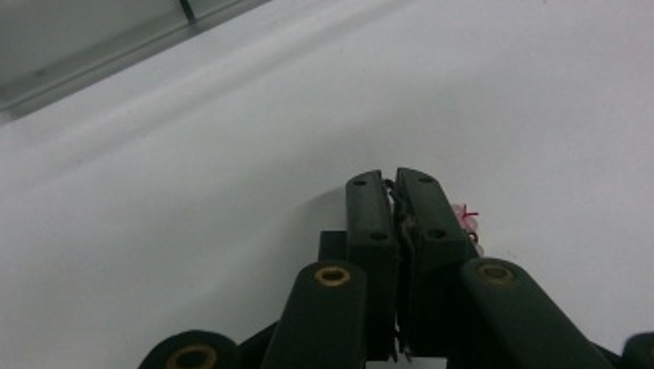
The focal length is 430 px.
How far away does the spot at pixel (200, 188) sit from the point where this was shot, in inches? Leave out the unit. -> 4.8
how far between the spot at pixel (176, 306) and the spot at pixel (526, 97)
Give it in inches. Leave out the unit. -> 4.5
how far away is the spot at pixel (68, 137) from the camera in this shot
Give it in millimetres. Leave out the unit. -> 129
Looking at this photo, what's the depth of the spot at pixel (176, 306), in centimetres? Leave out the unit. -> 11.0
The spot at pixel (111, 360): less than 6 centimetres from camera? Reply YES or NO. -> NO
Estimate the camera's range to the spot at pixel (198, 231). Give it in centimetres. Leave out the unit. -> 11.6
